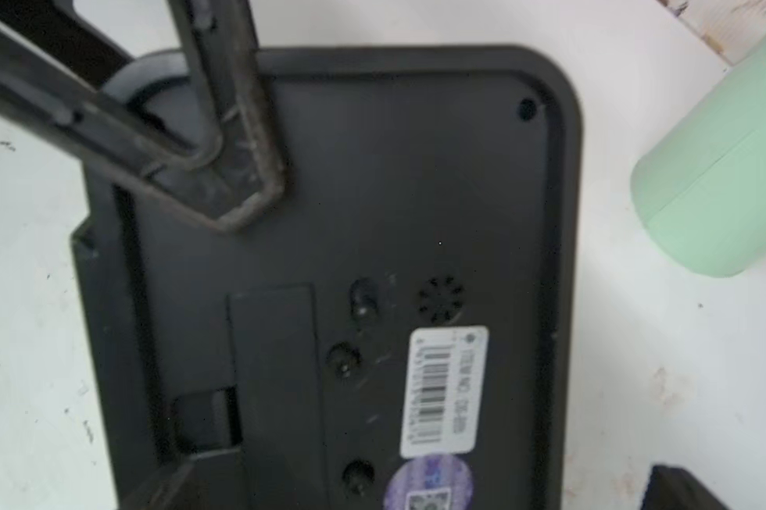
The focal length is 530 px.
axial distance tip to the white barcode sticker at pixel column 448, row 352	28 millimetres
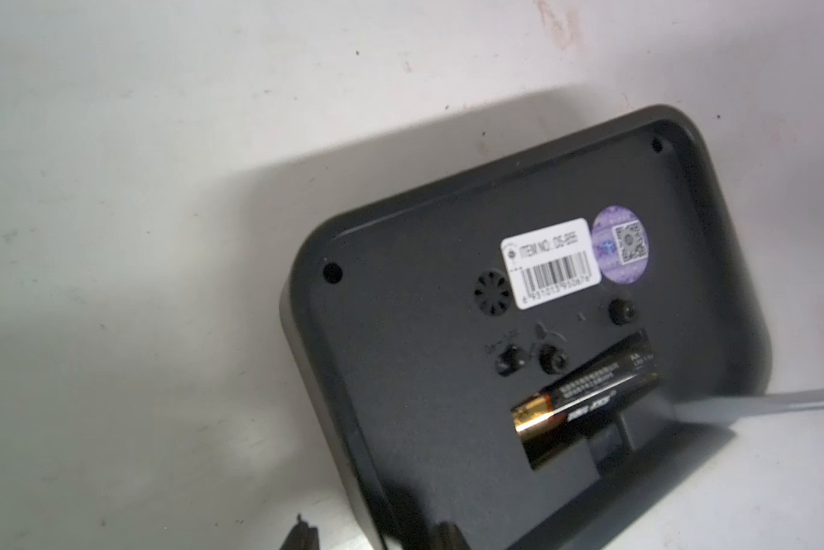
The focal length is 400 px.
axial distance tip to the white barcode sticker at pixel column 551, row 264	50 millimetres
